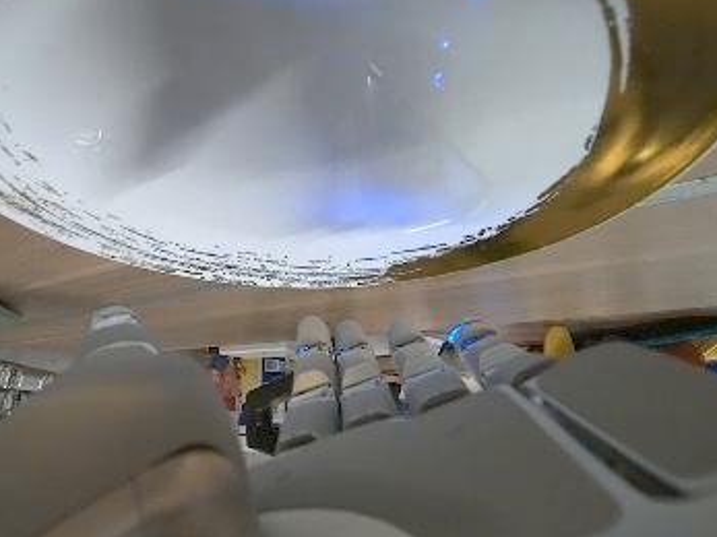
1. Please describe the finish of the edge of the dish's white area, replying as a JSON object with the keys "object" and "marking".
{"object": "dish", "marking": "rough, streaky brushstroke-like edge"}
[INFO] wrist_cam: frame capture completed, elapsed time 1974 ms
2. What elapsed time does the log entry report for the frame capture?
1974 ms
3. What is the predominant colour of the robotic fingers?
Grey
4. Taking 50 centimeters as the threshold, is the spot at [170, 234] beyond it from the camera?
no
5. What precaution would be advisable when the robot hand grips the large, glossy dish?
Grip the rim gently and securely.
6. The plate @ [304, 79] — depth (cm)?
about 14.0 centimeters
